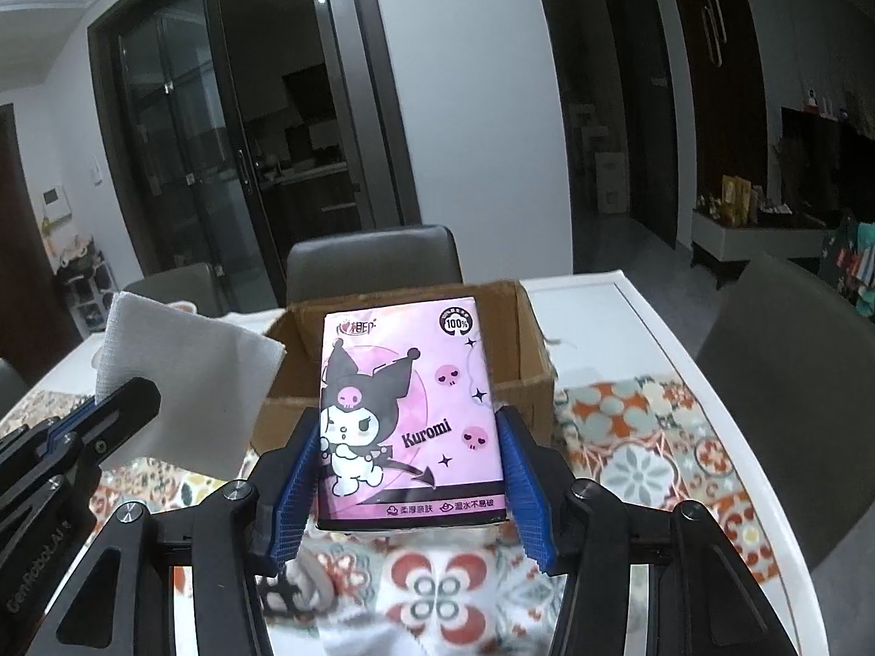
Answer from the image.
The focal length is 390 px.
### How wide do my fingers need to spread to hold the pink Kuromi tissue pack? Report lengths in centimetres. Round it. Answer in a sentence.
The real width of the pink Kuromi tissue pack is roughly 5 cm.

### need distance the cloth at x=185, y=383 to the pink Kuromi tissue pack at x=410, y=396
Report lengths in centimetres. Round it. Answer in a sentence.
The distance of the cloth from the pink Kuromi tissue pack is about 10 cm.

